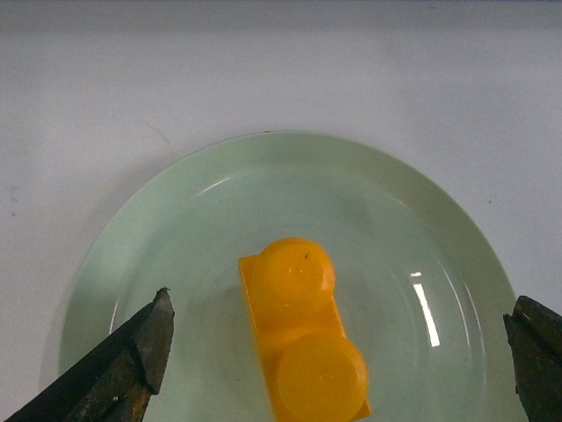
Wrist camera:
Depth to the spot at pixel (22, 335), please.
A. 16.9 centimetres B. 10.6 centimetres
A.
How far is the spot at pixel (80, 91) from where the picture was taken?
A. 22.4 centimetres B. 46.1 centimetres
A.
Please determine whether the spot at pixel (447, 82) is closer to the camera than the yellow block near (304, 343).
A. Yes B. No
B.
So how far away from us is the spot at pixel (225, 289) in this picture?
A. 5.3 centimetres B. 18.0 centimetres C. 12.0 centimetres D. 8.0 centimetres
B.
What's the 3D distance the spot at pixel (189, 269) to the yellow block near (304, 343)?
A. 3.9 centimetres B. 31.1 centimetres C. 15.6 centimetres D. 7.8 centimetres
D.
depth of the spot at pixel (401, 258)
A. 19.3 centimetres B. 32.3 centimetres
A.
